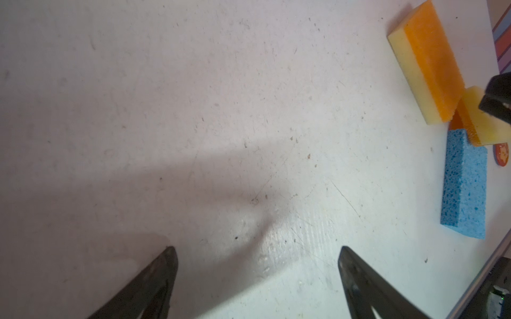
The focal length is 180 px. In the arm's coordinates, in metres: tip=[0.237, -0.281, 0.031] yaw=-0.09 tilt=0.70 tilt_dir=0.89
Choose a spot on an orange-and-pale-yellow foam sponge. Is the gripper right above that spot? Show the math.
Orange-and-pale-yellow foam sponge: pixel (417, 40)
Going straight down, the gripper lands at: (240, 245)
Error right in the picture ≈ 0.186 m
Error up in the picture ≈ 0.173 m
Picture right, in the arm's axes = (cos(yaw), sin(yaw)) = (cos(-0.09), sin(-0.09)) = (0.996, -0.090)
Picture up, in the arm's axes = (-sin(yaw), cos(yaw)) = (0.090, 0.996)
Move = error right × picture right + error up × picture up = 0.186 × (0.996, -0.090) + 0.173 × (0.090, 0.996) = (0.201, 0.156) m
Target = tip + move = (0.237, -0.281) + (0.201, 0.156) = (0.438, -0.125) m
Distance to move = √(0.201² + 0.156²) = 0.254 m
Lined up (within 0.02 m)? 0.254 ≥ 0.02, so no
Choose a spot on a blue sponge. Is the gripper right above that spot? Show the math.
Blue sponge: pixel (464, 201)
Going straight down, the gripper lands at: (240, 245)
Error right in the picture ≈ 0.279 m
Error up in the picture ≈ 0.012 m
Picture right, in the arm's axes = (cos(yaw), sin(yaw)) = (cos(-0.09), sin(-0.09)) = (0.996, -0.090)
Picture up, in the arm's axes = (-sin(yaw), cos(yaw)) = (0.090, 0.996)
Move = error right × picture right + error up × picture up = 0.279 × (0.996, -0.090) + 0.012 × (0.090, 0.996) = (0.279, -0.013) m
Target = tip + move = (0.237, -0.281) + (0.279, -0.013) = (0.516, -0.294) m
Distance to move = √(0.279² + (-0.013)²) = 0.279 m
Lined up (within 0.02 m)? 0.279 ≥ 0.02, so no
